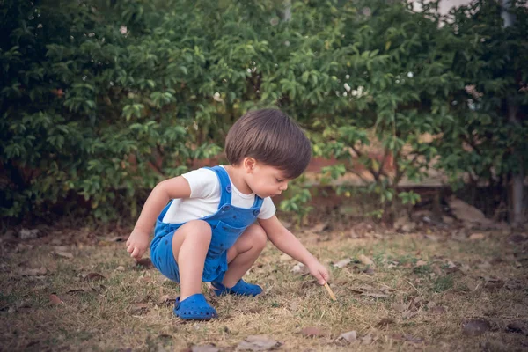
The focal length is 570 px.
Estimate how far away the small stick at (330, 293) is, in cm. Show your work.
Opposite edges: (325, 283), (335, 301)
Real size ≈ 10.0 cm
Size in pixels = √((335 − 325)² + (301 − 283)²) = 21 px
Depth = focal length × real size / size in pixels = 570 × 10.0 / 21 = 271.4 cm
